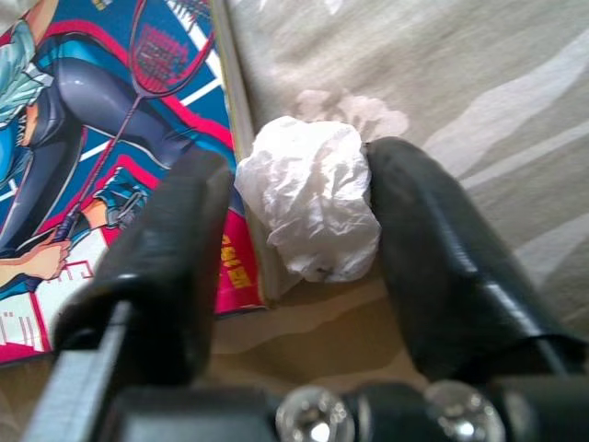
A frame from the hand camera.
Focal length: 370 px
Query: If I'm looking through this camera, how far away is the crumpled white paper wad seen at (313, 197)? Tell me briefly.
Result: 0.090 m or so.
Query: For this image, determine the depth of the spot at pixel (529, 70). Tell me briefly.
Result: Somewhere near 0.095 m.
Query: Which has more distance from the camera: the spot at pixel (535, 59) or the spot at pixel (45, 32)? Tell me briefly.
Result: That would be the spot at pixel (45, 32).
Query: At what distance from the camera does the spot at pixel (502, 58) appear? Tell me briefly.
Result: That's 0.098 m.
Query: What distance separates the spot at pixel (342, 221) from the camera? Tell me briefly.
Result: I'd say 0.090 m.
